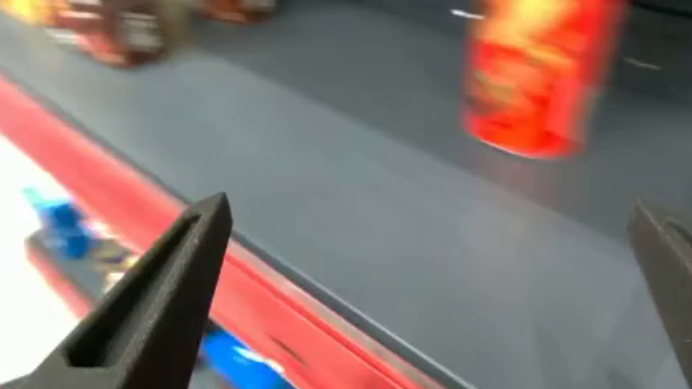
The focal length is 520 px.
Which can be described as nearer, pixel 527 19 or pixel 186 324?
pixel 186 324

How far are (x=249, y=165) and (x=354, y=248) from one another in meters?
0.103

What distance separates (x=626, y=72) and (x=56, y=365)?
0.454 metres

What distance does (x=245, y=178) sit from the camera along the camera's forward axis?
0.338m

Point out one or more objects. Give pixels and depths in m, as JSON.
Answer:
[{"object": "grey shelf", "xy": [367, 213], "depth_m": 0.306}]

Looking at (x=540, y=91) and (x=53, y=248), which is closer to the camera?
(x=540, y=91)

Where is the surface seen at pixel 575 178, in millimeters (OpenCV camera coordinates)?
(149, -11, 323)

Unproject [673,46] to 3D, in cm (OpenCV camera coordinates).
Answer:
(25.6, -11.6, 38.5)

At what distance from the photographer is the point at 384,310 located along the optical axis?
253 millimetres

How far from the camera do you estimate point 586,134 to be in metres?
0.360

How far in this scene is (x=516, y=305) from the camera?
0.249 m

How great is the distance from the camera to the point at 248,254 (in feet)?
0.954

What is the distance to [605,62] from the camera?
42.0 cm

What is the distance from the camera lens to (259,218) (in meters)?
0.309

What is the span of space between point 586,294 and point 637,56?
0.823ft

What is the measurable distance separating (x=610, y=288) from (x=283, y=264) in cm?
17.3

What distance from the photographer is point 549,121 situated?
0.314 m
